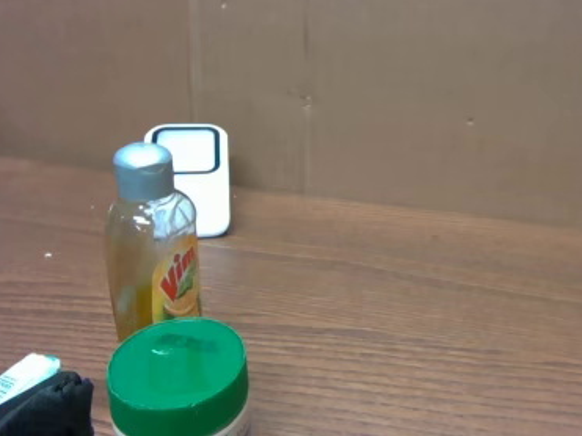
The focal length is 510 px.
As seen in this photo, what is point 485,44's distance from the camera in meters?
0.515

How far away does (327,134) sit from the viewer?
61.4 cm

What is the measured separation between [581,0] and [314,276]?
1.247 feet

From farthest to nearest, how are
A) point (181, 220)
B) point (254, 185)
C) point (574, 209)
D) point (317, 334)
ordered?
point (254, 185) > point (574, 209) > point (317, 334) > point (181, 220)

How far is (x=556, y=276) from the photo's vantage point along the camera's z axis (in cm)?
47.2

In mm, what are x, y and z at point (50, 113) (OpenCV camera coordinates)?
(-320, -141, 732)

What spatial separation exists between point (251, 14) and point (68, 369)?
0.409 m

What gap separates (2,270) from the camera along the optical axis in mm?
494

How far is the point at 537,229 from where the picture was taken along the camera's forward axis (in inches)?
22.20

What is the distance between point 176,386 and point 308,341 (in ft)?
0.553

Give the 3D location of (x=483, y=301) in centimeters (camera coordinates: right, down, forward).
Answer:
(17.3, 7.5, 43.6)

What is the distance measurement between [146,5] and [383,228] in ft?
1.250

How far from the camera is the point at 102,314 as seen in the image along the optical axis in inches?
17.01

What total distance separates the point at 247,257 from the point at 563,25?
397 mm

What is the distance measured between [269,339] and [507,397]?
180 millimetres

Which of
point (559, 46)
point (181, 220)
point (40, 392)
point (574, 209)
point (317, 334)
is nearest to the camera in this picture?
point (40, 392)

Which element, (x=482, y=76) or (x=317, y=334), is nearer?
(x=317, y=334)

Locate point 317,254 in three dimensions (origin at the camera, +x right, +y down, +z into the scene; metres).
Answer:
(0.029, 0.037, 0.515)

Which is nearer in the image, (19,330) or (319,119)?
(19,330)

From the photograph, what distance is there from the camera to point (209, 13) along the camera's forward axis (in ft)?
1.964

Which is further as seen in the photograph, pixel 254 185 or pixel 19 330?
pixel 254 185

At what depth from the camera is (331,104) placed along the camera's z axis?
59.6cm

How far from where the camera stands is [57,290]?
1.521 ft
